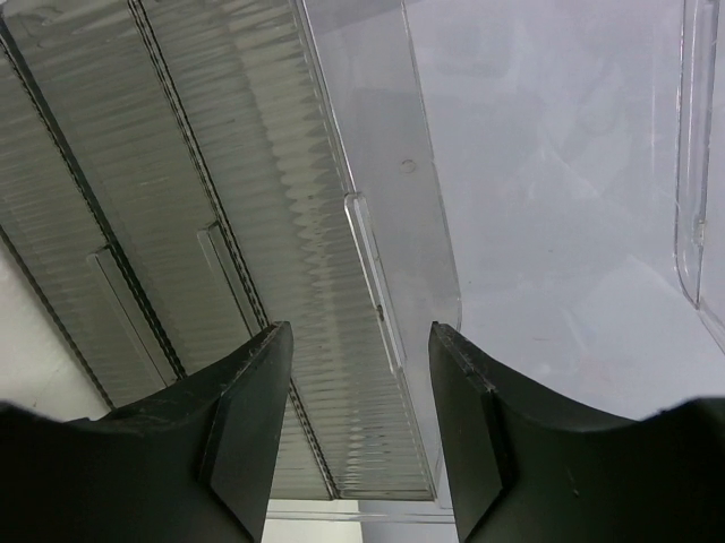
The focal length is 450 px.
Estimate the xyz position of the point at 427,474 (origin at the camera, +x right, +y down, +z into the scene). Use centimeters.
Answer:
(3.1, 9.1, 19.6)

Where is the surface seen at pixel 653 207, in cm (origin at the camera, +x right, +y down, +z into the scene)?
(18.9, -4.0, 28.4)

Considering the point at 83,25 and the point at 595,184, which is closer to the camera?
the point at 83,25

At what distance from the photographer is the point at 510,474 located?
0.219ft

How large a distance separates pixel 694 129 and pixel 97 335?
13.18 inches

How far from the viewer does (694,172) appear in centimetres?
26.0

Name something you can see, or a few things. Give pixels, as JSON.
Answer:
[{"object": "large clear case", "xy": [374, 260]}]

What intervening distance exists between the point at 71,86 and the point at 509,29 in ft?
0.763

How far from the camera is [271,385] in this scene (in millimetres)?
118

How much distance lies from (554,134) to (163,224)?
23.6cm

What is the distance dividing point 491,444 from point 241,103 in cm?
13.4

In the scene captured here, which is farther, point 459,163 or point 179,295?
point 459,163

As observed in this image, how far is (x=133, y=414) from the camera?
0.073m

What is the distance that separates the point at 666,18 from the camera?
0.243 m

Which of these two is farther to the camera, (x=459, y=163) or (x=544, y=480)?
(x=459, y=163)

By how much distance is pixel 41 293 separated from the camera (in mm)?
199

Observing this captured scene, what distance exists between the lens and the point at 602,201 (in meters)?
0.291

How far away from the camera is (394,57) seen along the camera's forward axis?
28.9 cm
